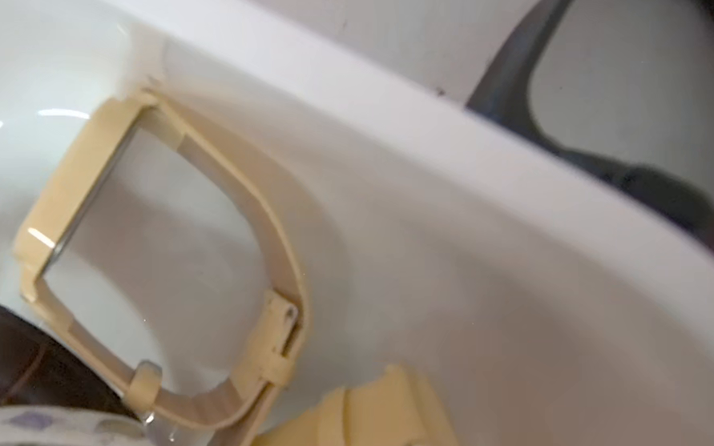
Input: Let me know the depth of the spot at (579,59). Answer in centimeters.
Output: 12.4
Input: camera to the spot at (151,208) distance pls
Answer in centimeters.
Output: 11.1
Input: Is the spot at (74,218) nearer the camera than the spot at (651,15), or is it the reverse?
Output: spot at (74,218)
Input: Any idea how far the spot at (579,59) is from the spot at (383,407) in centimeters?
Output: 7.4
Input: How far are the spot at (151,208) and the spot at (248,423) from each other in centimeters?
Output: 4.7
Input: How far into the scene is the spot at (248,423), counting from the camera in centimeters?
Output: 10.1
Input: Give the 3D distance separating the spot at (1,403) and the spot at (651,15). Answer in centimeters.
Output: 14.0
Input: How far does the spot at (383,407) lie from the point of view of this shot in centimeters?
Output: 10.0
